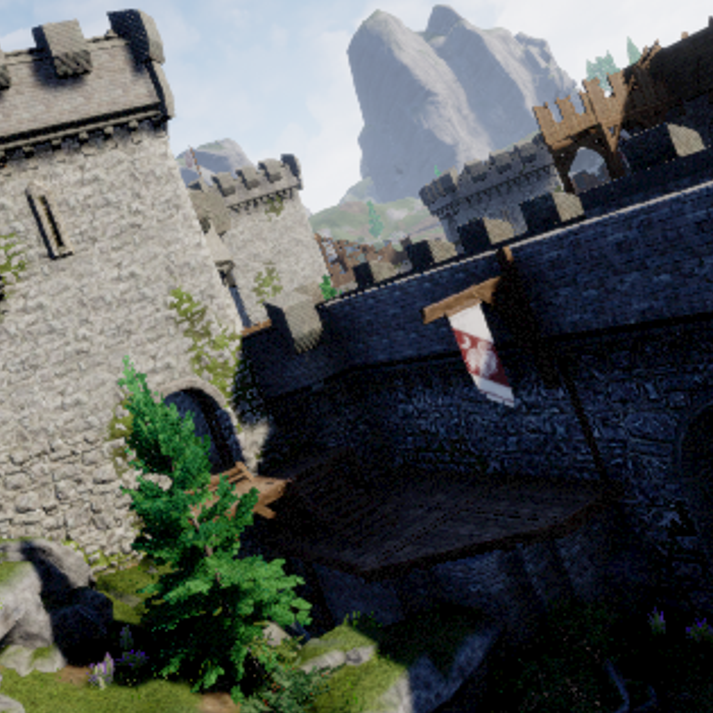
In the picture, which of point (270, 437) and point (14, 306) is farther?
point (270, 437)

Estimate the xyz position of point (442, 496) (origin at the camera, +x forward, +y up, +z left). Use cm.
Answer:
(2460, -449, -256)

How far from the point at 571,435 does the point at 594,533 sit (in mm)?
2663

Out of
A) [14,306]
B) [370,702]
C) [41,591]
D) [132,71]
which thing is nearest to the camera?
[370,702]

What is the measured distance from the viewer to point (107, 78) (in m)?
24.8

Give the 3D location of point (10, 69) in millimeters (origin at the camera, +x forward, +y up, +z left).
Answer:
(22808, 9907, 11891)

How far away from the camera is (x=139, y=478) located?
1668 cm

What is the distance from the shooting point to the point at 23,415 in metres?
22.5

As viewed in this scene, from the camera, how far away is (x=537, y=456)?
23.3m

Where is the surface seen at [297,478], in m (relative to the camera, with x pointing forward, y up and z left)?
(24.92, -4.12, 2.17)

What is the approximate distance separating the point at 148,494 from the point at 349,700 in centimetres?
628

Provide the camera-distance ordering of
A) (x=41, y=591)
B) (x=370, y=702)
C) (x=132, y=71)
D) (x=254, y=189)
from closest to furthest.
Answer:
1. (x=370, y=702)
2. (x=41, y=591)
3. (x=132, y=71)
4. (x=254, y=189)

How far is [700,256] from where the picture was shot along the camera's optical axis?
16841mm

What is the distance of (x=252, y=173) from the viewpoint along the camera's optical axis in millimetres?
63830

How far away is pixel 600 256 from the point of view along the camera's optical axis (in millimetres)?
18588

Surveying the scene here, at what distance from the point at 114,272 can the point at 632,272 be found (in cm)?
1630

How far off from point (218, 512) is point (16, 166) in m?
14.4

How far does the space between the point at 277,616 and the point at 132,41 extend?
20521 mm

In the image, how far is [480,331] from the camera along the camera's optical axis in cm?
1936

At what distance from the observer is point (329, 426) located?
28.3 meters

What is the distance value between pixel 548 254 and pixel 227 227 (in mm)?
18517

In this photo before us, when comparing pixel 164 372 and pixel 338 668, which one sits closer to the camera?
pixel 338 668

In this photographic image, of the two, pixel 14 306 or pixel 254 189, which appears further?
pixel 254 189
